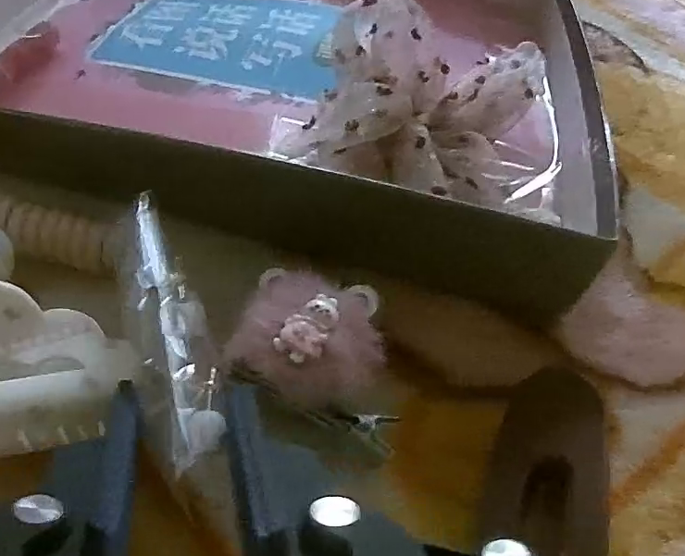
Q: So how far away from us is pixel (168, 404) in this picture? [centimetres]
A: 10.5 cm
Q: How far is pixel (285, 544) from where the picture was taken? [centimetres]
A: 7.6 cm
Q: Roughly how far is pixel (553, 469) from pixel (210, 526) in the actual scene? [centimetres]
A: 8.5 cm
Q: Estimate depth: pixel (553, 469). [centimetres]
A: 13.1 cm
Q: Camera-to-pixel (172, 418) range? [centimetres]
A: 10.4 cm
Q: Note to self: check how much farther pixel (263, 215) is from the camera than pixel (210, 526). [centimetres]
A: 4.6 cm
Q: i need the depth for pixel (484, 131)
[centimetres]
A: 19.1 cm
